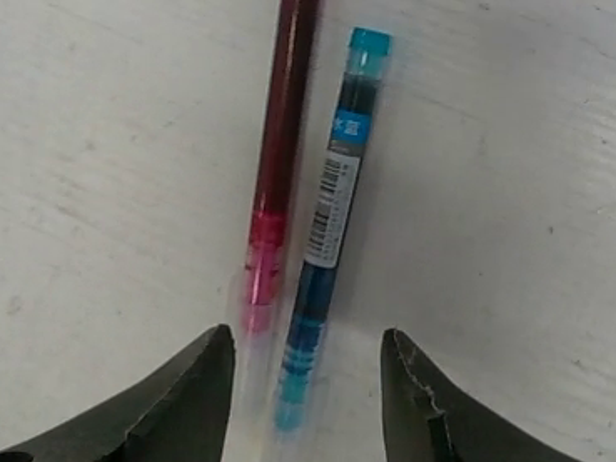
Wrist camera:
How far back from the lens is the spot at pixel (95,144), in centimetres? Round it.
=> ~19 cm.
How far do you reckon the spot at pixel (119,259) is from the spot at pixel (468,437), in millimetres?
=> ~141 mm.
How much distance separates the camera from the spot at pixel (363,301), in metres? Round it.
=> ~0.18 m.
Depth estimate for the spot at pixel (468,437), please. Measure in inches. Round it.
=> ~3 in.
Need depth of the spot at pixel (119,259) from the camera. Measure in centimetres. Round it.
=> ~20 cm.
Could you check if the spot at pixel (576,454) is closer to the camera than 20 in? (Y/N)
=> Y.
